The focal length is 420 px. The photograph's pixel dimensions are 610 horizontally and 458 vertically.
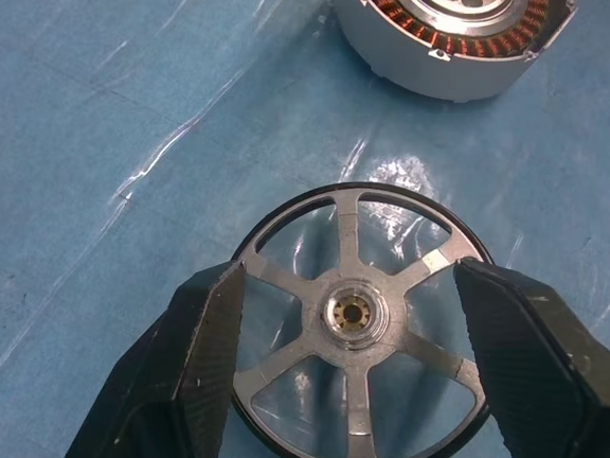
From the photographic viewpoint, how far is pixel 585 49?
0.651 ft

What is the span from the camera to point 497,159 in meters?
0.171

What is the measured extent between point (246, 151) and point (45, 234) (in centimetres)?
7.6

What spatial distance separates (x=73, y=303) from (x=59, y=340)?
0.012m

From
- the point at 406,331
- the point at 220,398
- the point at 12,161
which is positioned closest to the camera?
the point at 220,398

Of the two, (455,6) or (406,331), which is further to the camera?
(455,6)

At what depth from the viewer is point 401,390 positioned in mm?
131

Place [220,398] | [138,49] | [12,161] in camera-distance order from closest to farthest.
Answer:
[220,398] → [12,161] → [138,49]

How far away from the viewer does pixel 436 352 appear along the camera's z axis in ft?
0.363

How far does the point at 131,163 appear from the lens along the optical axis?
15.1 cm

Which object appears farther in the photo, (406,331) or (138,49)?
(138,49)

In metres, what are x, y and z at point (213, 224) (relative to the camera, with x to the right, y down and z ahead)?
(-0.033, -0.001, 0.148)

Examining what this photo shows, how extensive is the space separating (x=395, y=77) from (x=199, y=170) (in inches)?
3.31

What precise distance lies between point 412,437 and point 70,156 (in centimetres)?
15.2

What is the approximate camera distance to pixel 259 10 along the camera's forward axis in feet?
0.593

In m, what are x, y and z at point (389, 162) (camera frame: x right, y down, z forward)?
(0.033, -0.026, 0.163)

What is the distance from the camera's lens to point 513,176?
0.170 metres

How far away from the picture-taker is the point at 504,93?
0.183 m

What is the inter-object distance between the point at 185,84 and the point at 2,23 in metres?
0.078

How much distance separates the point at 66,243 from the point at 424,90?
5.62 inches

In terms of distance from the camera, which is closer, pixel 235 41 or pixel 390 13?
pixel 390 13

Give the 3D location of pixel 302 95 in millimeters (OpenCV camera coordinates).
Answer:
(-1, -54, 169)

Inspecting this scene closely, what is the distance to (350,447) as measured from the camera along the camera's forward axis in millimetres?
108
